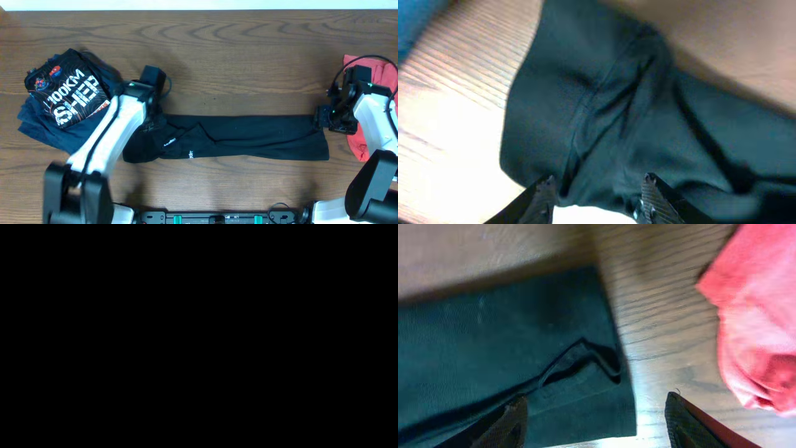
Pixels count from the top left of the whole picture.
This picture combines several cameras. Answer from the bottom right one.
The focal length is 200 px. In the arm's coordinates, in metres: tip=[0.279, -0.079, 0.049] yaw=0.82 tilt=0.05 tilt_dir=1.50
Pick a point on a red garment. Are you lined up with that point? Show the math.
Red garment: at (758, 330)
Going straight down, the gripper lands at: (591, 348)
Offset right in the picture: about 0.121 m
Offset up in the picture: about 0.016 m
Picture right, in the arm's axes = (cos(yaw), sin(yaw)) = (cos(0.82), sin(0.82)) = (0.682, 0.731)
Picture up, in the arm's axes = (-sin(yaw), cos(yaw)) = (-0.731, 0.682)
Move = offset right * picture right + offset up * picture up = 0.121 * (0.682, 0.731) + 0.016 * (-0.731, 0.682) = (0.071, 0.099) m
Target = tip + move = (0.279, -0.079) + (0.071, 0.099) = (0.350, 0.020) m
Length of the move = sqrt(0.071^2 + 0.099^2) = 0.122 m
Lined up (within 0.02 m)? 0.122 >= 0.02, so no
